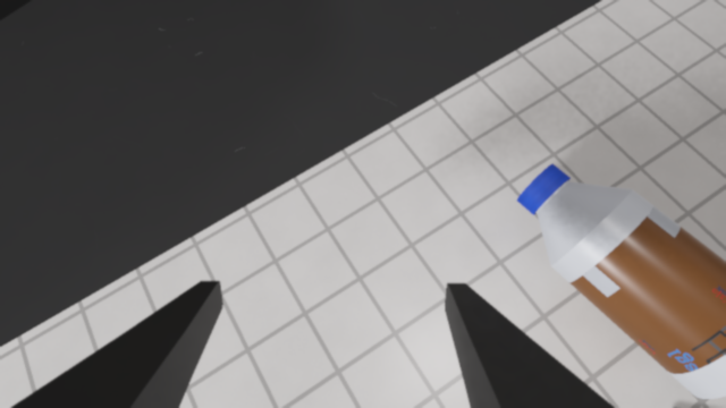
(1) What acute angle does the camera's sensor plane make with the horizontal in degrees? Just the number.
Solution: 24
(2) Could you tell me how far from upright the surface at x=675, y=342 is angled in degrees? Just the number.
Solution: 29
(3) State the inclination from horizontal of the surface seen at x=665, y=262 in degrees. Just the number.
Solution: 11
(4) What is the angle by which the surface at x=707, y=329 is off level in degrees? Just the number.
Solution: 32
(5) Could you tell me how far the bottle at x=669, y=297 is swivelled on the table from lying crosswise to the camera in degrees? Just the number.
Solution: 49
